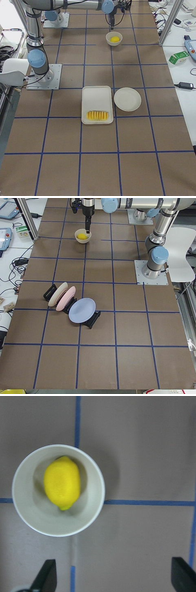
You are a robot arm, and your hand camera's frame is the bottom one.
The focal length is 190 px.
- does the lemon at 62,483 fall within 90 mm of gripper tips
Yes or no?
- no
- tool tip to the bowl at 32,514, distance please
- 22.4 cm
